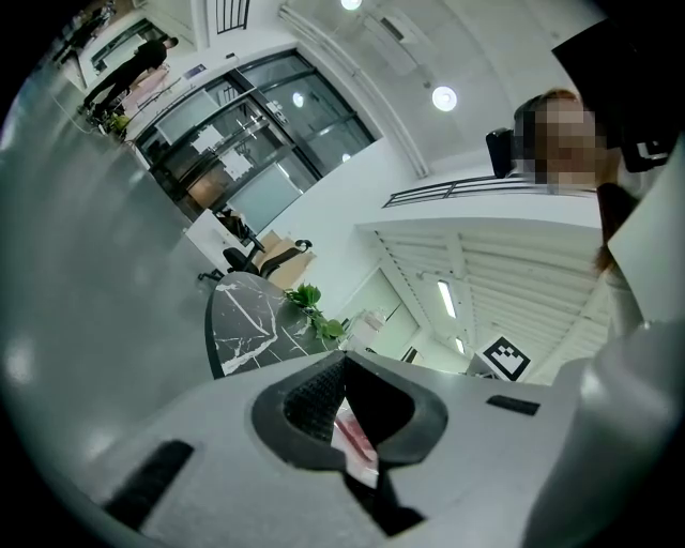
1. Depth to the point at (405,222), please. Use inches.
Close to 93 inches.
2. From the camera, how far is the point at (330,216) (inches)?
The point at (330,216) sits about 128 inches away.
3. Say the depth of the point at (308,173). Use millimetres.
It's roughly 3148 millimetres from the lens.
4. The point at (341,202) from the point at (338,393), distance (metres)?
3.56 metres or so.
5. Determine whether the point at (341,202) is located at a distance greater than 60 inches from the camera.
yes
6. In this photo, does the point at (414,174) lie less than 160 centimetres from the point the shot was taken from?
no
